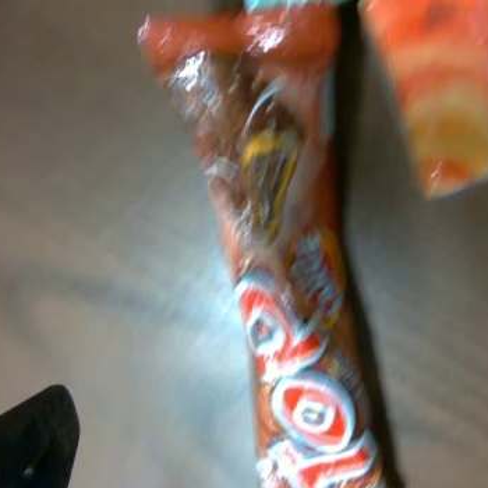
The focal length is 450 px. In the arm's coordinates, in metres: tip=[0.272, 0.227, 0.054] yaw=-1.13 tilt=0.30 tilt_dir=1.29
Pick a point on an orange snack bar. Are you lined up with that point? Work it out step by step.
Orange snack bar: at (243, 67)
Going straight down, the gripper lands at: (327, 330)
Error right in the image ≈ -0.022 m
Error up in the image ≈ 0.075 m
Image right, in the arm's axes = (cos(yaw), sin(yaw)) = (cos(-1.13), sin(-1.13)) = (0.427, -0.904)
Image up, in the arm's axes = (-sin(yaw), cos(yaw)) = (0.904, 0.427)
Move = error right * image right + error up * image up = -0.022 * (0.427, -0.904) + 0.075 * (0.904, 0.427) = (0.058, 0.052) m
Goal = tip + move = (0.272, 0.227) + (0.058, 0.052) = (0.330, 0.279) m
Length of the move = sqrt(0.058^2 + 0.052^2) = 0.078 m
Lined up (within 0.02 m)? 0.078 >= 0.02, so no
